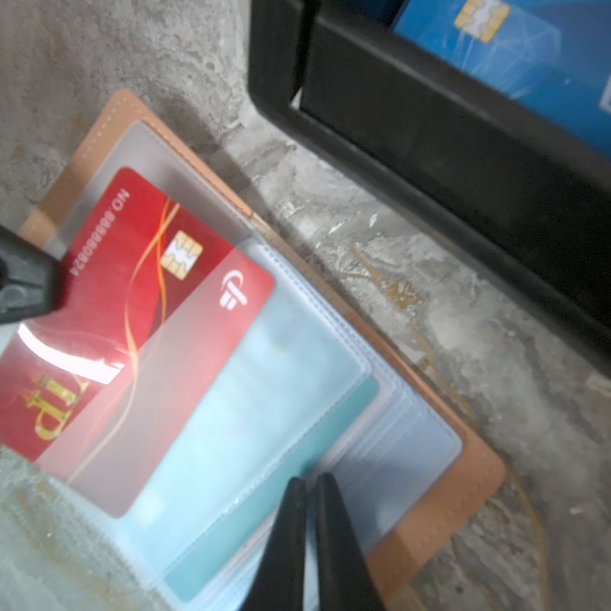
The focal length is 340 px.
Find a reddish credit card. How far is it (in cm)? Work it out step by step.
Position in the image: (104, 374)
Endpoints: (41, 467), (201, 222)
Size in pixels = sqrt((201 - 41)^2 + (467 - 222)^2) = 293 px
True size: about 8.6 cm
Depth = focal length * true size / size in pixels = 340 * 8.6 / 293 = 10.0 cm
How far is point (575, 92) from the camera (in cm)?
8.2
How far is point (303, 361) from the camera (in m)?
0.097
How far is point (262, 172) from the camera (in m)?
0.118
